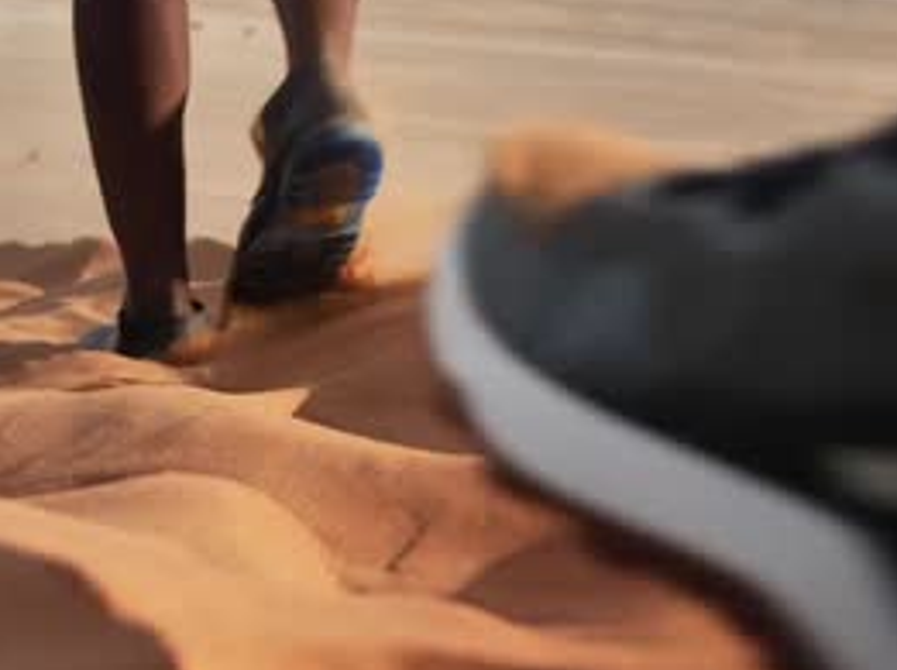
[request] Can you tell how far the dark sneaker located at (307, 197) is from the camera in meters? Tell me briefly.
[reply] It's about 2.55 m away.
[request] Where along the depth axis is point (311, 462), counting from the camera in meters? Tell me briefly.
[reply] Roughly 2.09 m from the viewpoint.
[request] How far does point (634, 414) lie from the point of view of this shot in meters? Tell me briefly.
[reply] It's roughly 1.55 m from the lens.
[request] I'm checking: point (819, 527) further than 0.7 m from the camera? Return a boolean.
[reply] True
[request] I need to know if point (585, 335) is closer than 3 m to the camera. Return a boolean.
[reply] True
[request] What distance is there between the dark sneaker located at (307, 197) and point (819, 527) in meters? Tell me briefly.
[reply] Estimated: 1.12 m.
